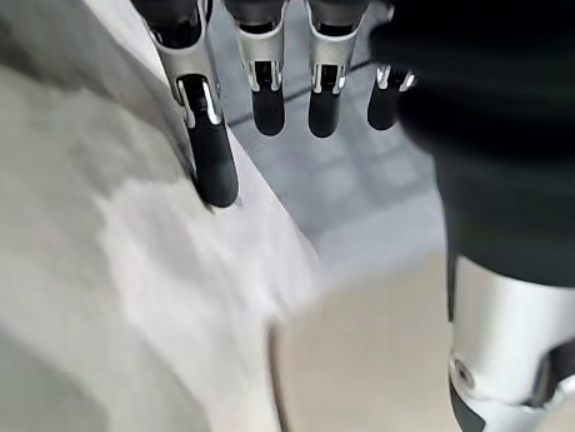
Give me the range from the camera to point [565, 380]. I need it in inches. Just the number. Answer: 2.9
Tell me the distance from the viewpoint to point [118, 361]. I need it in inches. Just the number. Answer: 3.0
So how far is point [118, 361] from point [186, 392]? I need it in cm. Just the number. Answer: 2.5
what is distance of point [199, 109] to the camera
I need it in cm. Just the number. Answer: 13.0
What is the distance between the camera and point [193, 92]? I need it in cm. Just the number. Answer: 12.7
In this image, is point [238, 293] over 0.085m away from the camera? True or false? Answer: true
